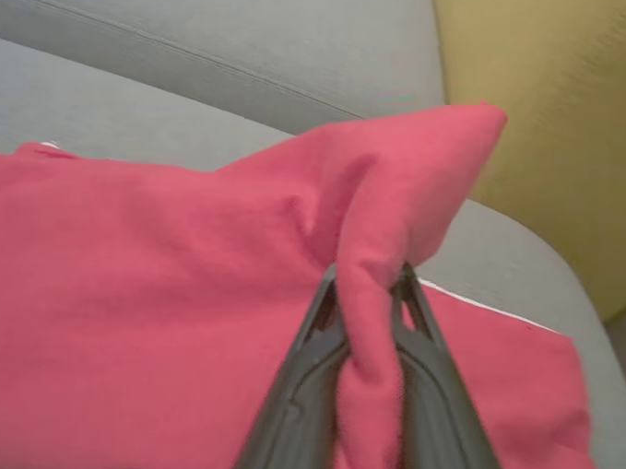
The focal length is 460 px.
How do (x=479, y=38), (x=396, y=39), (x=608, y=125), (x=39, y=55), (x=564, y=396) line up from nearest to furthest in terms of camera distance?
(x=564, y=396) → (x=39, y=55) → (x=608, y=125) → (x=479, y=38) → (x=396, y=39)

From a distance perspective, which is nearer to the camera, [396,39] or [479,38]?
[479,38]

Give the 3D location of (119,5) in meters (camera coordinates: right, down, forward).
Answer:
(-0.187, -0.223, 0.459)

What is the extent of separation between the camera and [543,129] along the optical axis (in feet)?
1.361

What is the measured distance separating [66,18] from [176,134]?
0.225 metres

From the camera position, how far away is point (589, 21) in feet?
1.190

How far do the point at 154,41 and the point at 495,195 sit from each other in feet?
1.240

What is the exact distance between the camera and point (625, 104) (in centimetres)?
37.1

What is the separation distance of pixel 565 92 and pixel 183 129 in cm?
33.0

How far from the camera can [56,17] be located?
44.3cm

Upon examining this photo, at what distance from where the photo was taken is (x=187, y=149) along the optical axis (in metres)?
0.312

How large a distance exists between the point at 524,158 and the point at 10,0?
50.9 cm

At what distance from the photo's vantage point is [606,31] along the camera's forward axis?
1.156 feet

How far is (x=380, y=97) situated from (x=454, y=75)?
158 mm

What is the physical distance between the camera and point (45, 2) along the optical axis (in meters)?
0.444

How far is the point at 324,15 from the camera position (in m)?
0.567

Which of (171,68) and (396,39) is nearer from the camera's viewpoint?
(171,68)

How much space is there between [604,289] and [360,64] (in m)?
0.413

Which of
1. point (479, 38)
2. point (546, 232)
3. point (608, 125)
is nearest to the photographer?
point (608, 125)

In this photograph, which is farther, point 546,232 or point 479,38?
point 479,38

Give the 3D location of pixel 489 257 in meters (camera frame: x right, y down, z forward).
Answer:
(0.143, 0.019, 0.354)

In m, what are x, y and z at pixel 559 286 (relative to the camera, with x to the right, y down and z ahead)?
(0.211, 0.044, 0.368)
